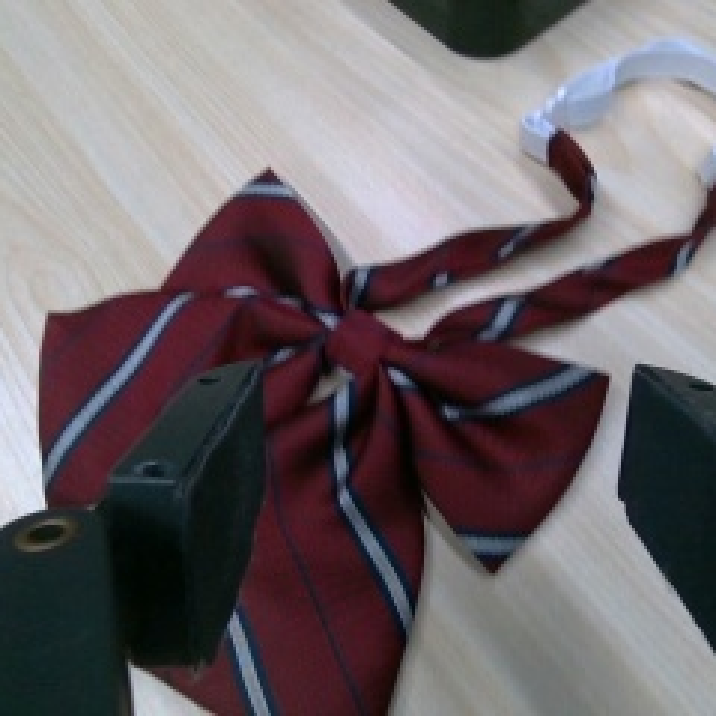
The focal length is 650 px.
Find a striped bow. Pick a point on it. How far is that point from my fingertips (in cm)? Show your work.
Where the fingertips would meet: at (432, 395), depth ≈ 11.2 cm
Striped bow: at (347, 344), depth ≈ 17.2 cm
Ahead = object depth − fingertip depth = 17.2 − 11.2 = 6.0 cm
Right of the fingertips ≈ -1.8 cm
Down from the fingertips ≈ -1.0 cm
Distance = √(ahead² + right² + down²) = √(6.0² + (-1.8)² + (-1.0)²) = 6.3 cm
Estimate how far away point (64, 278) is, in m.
0.20
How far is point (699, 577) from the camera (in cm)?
8.0
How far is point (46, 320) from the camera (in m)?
0.20
